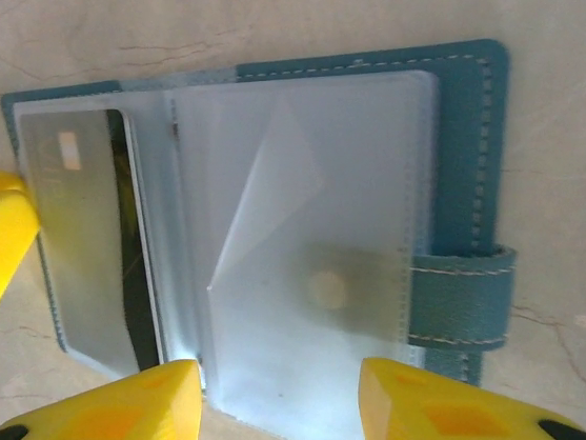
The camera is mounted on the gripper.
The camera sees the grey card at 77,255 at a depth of 13.2 centimetres.
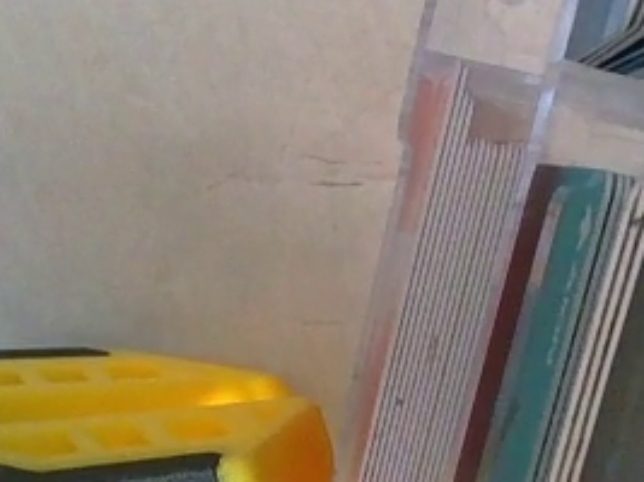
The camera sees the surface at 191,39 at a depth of 20.0 centimetres.
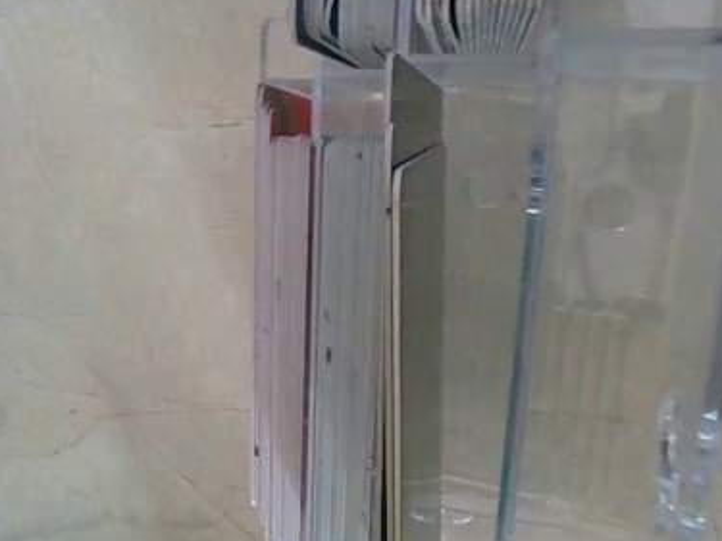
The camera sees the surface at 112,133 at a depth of 22.6 centimetres.
